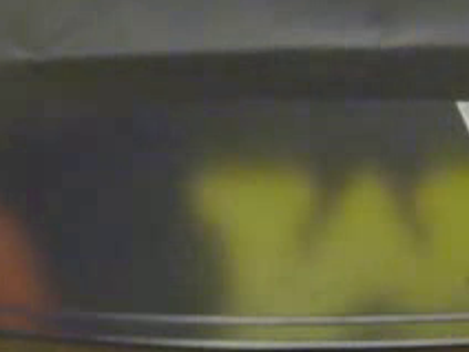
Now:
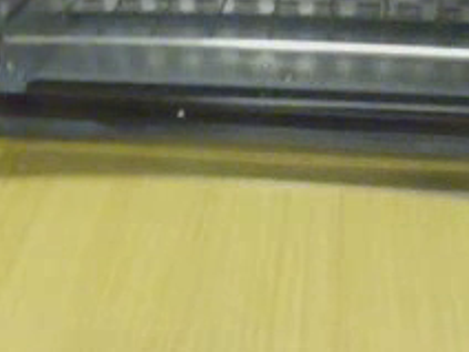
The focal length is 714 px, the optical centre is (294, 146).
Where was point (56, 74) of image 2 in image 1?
out of view
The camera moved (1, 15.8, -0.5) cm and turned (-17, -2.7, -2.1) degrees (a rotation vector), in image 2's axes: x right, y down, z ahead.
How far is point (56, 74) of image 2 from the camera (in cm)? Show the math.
In image 1: out of view, so can't triangulate
Depth by eye ≈ 30.6 cm
